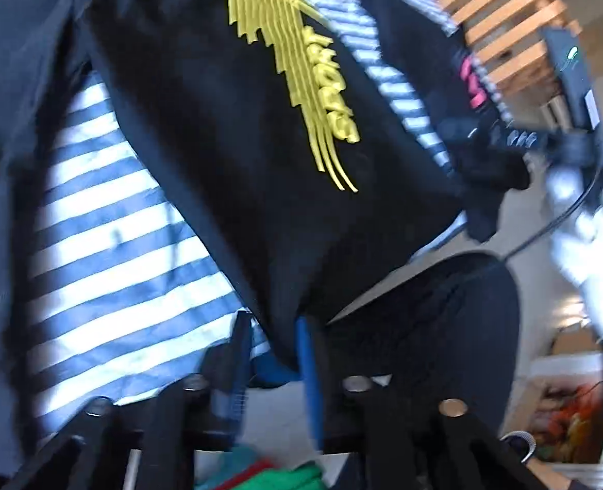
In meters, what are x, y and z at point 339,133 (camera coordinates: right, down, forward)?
(0.030, -0.084, 0.229)

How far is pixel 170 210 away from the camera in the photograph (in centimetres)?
16.2

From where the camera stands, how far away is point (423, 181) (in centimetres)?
26.1

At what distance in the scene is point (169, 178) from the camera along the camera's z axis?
6.02 inches

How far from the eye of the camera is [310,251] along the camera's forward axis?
0.189 metres

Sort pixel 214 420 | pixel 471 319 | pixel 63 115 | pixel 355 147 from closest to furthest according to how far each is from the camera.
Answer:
pixel 214 420, pixel 63 115, pixel 355 147, pixel 471 319

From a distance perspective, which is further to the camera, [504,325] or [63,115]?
[504,325]

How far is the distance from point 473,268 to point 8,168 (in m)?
0.401

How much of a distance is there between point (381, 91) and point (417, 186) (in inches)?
4.16

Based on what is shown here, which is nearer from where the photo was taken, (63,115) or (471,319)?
(63,115)

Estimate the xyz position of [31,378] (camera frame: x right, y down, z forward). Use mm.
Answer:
(-131, 68, 103)

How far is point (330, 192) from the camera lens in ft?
0.690

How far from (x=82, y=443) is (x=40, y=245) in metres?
0.121

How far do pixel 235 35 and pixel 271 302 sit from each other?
19.7cm

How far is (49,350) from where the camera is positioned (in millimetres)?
114

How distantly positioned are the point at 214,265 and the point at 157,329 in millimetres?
47

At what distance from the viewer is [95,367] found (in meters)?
0.124

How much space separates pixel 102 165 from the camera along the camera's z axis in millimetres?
148

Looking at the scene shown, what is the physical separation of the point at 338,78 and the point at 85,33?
203 mm

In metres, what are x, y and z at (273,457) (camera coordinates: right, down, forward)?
(-0.055, 0.506, 0.632)

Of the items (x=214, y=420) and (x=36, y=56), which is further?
(x=36, y=56)

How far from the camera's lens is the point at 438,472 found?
0.053 metres

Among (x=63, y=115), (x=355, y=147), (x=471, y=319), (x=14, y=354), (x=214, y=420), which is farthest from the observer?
(x=471, y=319)
